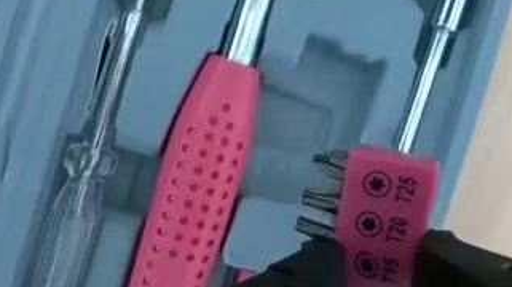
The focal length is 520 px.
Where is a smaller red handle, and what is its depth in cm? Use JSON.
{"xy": [206, 153], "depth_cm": 14.3}
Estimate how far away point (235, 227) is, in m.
0.156
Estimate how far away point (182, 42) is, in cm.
14.4
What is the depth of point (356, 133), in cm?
16.6
